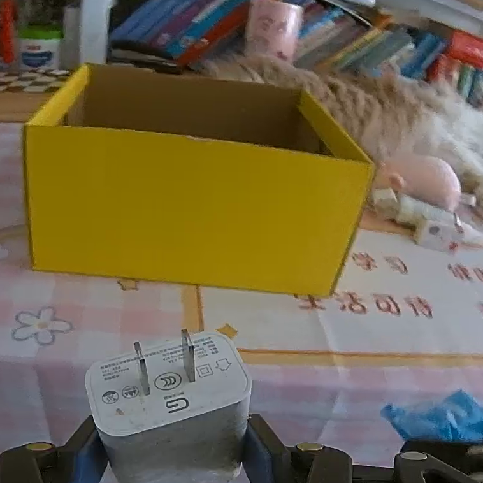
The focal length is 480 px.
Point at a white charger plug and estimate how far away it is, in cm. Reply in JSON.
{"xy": [170, 406], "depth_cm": 11.3}
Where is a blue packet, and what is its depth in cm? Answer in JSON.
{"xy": [457, 418], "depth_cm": 18.8}
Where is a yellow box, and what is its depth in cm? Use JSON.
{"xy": [156, 176], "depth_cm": 29.9}
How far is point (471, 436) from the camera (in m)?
0.18
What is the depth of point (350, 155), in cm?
32.7
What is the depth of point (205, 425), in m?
0.11
